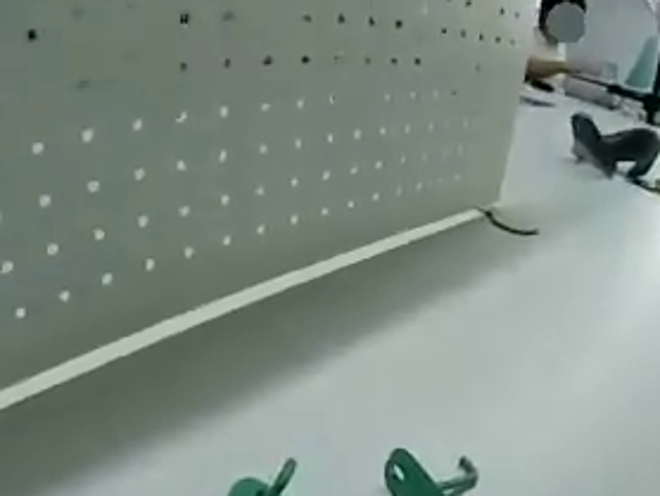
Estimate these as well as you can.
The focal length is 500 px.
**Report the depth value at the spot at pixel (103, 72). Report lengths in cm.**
roughly 20.6 cm

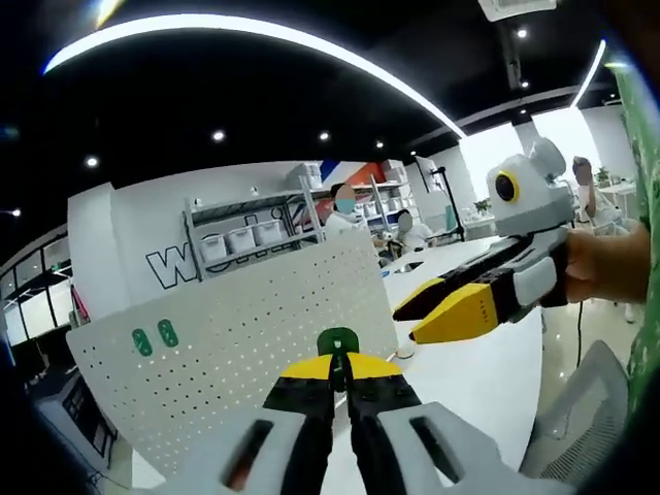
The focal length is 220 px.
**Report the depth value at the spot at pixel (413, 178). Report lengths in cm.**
roughly 552.7 cm

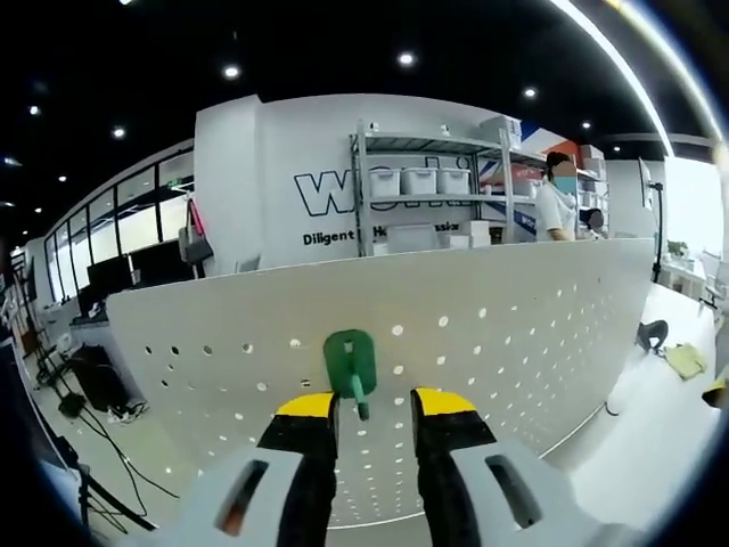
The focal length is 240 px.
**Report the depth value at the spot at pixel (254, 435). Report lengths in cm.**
roughly 12.6 cm

